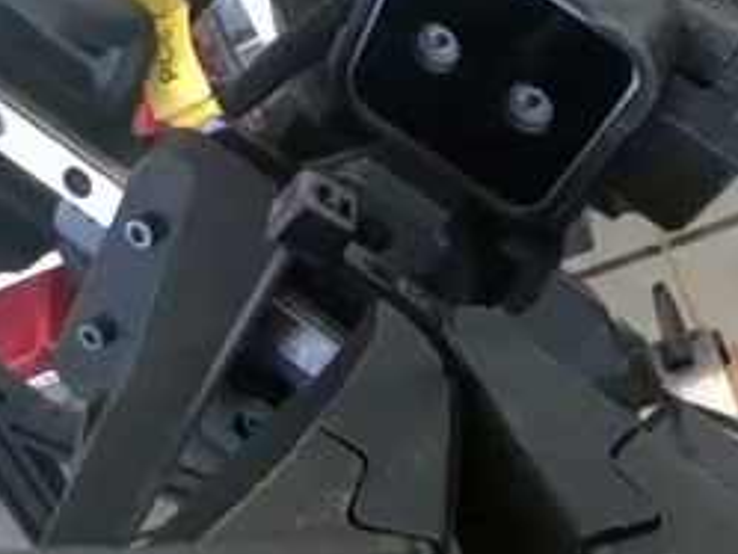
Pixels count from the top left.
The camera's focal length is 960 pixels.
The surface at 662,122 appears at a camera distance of 5.8 in.
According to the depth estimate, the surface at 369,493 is 2.6 in from the camera.
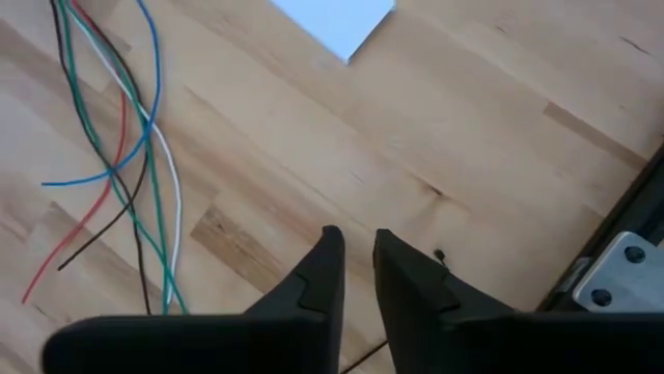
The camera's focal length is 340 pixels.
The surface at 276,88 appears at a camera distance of 9.6 in.
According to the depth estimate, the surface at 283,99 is 9.5 in from the camera.
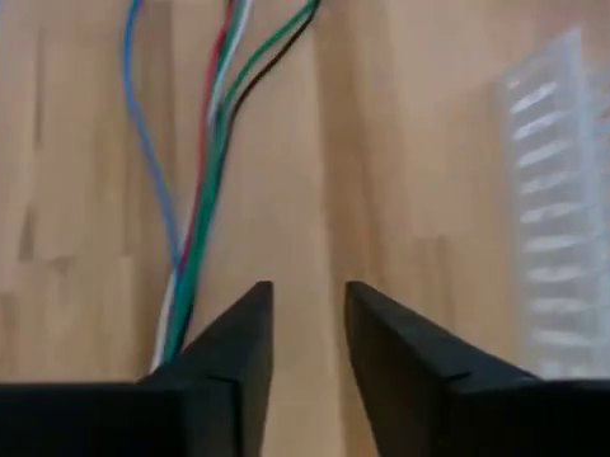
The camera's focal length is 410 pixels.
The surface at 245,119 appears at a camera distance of 7.6 in.
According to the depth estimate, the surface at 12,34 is 6.7 in from the camera.
